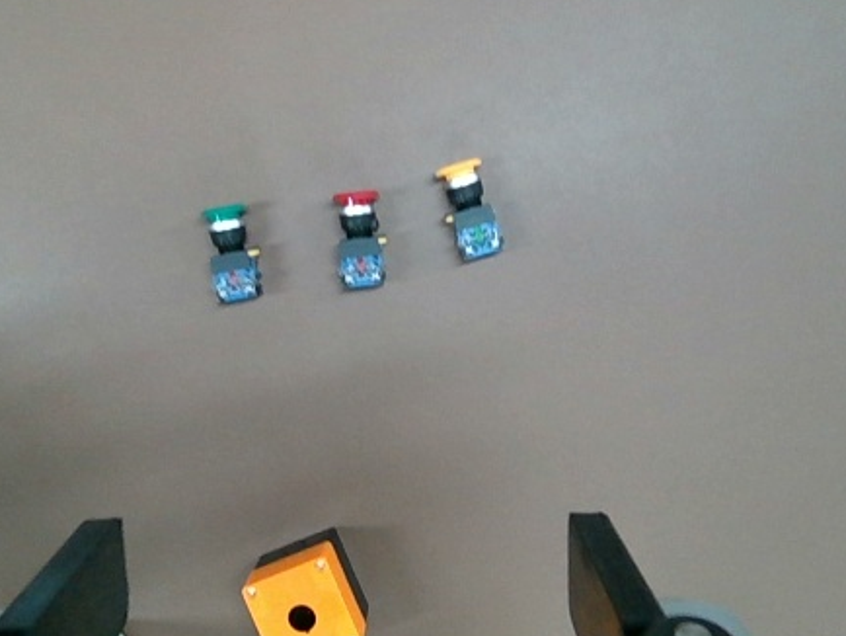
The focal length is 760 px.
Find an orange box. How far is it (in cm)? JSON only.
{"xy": [303, 592], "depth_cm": 57.7}
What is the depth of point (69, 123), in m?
0.644
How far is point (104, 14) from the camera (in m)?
0.641
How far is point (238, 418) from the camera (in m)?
0.640
